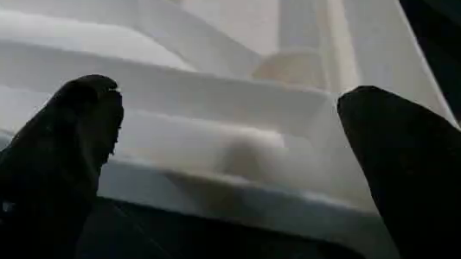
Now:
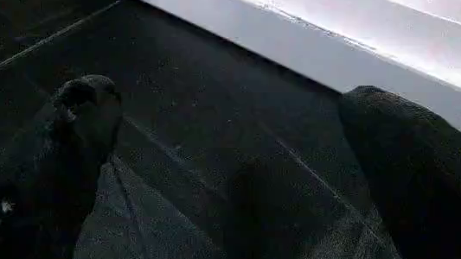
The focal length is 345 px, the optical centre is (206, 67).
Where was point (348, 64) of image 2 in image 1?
[136, 73]
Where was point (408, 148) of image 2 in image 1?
on the gripper
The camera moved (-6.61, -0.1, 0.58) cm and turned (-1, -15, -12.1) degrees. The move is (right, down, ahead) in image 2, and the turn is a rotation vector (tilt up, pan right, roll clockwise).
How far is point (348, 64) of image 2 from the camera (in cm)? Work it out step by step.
In image 1: (136, 73)
Lens distortion: small
Without the rotation = (136, 73) rotated by (1, 15, 12.1) degrees = (228, 62)
Parallax in x = 228 − 348 = -120 px
Pixels from centre = 228 − 206 = 22 px
Depth = (focal length × move right − pixels from centre × move ahead) ÷ parallax = (345 × (-6.61) − 22 × 0.58) ÷ (-120) = (-2280.45 − 12.76) ÷ (-120) = -2293.21 ÷ (-120) = 19.1 cm
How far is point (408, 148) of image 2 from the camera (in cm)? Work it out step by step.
In image 1: it moves with the camera, so can't triangulate
Depth ≈ 7.3 cm
